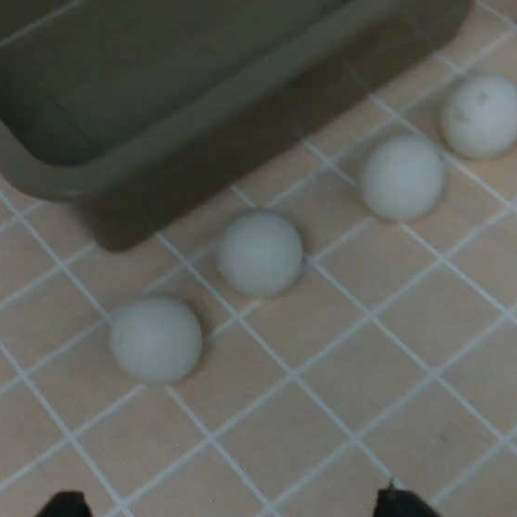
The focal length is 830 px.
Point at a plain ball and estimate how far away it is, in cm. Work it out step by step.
Pixel: (153, 324)
Opposite edges: (111, 339), (201, 339)
Apparent size = 201 - 111 = 90 px
Real size ≈ 4.0 cm
Distance from the camera = focal length · real size / apparent size = 830 · 4.0 / 90 = 36.9 cm
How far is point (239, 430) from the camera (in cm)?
36.6
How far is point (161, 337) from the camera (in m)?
0.357
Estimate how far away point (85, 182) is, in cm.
32.6
